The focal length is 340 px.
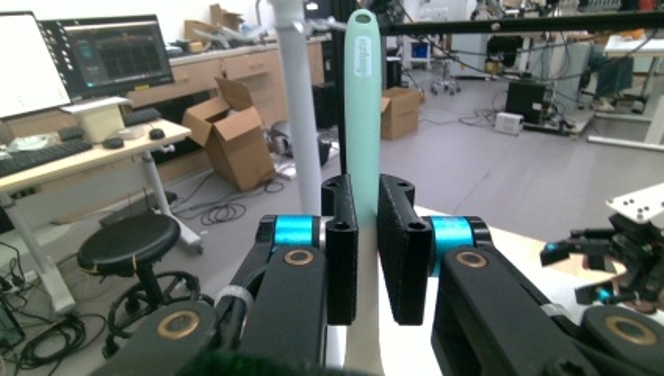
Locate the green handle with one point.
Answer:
(362, 101)

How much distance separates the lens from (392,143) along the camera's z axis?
3056 millimetres

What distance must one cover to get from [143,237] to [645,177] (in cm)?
288.2

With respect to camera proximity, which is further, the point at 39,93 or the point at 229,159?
the point at 229,159

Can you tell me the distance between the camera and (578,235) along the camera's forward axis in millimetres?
472

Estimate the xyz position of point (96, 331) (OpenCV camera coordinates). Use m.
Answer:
(-0.937, 0.569, 1.339)

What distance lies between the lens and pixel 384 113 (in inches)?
117.06

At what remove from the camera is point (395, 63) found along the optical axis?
157.93 inches

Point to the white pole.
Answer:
[301, 101]

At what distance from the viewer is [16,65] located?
1291 mm

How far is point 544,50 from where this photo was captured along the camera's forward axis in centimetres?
309.2

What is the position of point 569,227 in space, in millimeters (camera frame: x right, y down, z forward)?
(1255, 210, 1787)

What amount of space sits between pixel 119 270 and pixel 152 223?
209 mm

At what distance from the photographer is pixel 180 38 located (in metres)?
2.637

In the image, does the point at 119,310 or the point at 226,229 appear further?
the point at 226,229

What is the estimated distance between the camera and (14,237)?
195.2cm

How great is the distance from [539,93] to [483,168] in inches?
40.40

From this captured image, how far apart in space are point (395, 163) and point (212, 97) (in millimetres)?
1500

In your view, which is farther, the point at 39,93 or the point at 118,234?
the point at 39,93
